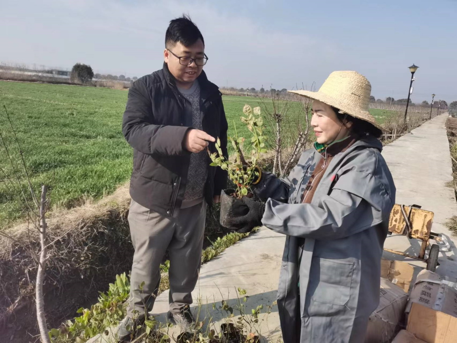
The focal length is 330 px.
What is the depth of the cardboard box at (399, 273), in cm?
285.9
